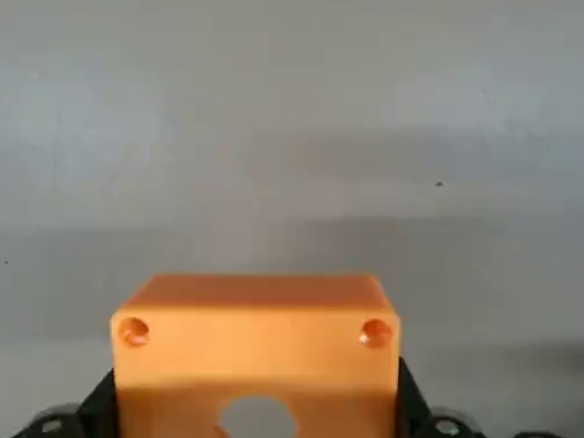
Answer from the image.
### Find the distance between point x=176, y=413 and the camera.
Options: 11.9 cm | 16.7 cm | 23.4 cm | 32.8 cm
11.9 cm

### What's the spatial distance between point x=176, y=413 and point x=478, y=189?
Options: 26.7 cm | 41.8 cm | 17.0 cm | 65.6 cm
26.7 cm

### how far point x=52, y=57 from the orange button box at pixel x=257, y=371
Options: 89.6 cm | 25.8 cm | 13.8 cm | 48.1 cm
25.8 cm

### what is distance of point x=291, y=308 to the camera
Options: 3.0 cm | 5.9 cm | 11.6 cm | 23.0 cm
11.6 cm

### Checking: how far is the orange button box at pixel x=257, y=371 from my camera right now?
Options: 11.7 cm | 6.8 cm | 3.9 cm
11.7 cm

